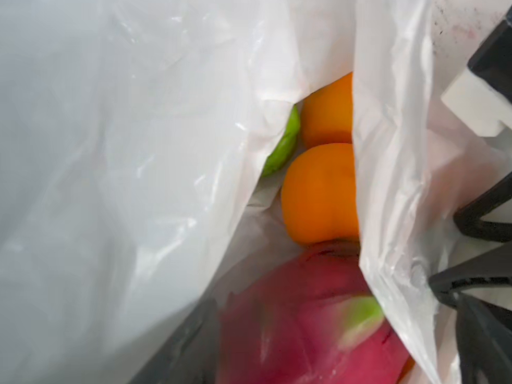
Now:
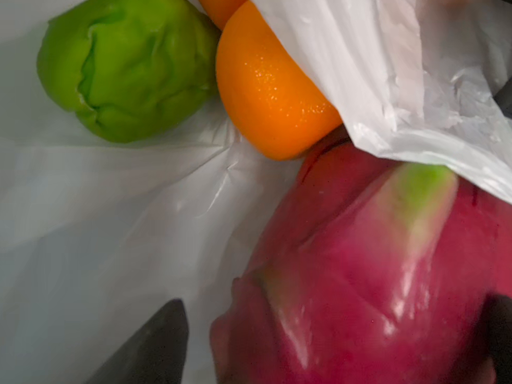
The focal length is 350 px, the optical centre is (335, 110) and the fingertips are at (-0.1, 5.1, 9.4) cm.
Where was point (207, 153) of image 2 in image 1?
[252, 201]
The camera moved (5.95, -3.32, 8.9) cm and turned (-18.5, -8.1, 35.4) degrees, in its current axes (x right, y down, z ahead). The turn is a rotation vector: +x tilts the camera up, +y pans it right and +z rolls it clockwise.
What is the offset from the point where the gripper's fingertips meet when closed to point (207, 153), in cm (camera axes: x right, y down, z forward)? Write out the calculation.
Same point in image 1: (252, 201)
Lens distortion: small
Without the rotation = (252, 201) rotated by (18.5, 8.1, -35.4) degrees = (334, 107)
Disparity in x = 334 - 207 = 127 px
Pixels from centre = 334 - 335 = -1 px
Depth = (focal length * move right - pixels from centre * move ahead) / disparity = (350 * 5.95 - (-1) * 8.9) / 127 = (2082.5 - (-8.9)) / 127 = 2091.4 / 127 = 16.5 cm
Right of the camera = (x - centre x) * depth / focal length = (207 - 335) * 16.5 / 350 = -6.0 cm
Down from the camera = (y - centre y) * depth / focal length = (153 - 110) * 16.5 / 350 = 2.0 cm
Offset = (right, down, depth) - fingertips = (-6.0, 2.0, 16.5) - (-0.1, 5.1, 9.4) = (-5.9, -3.1, 7.1) cm
Would closing now pinch that exact spot? no
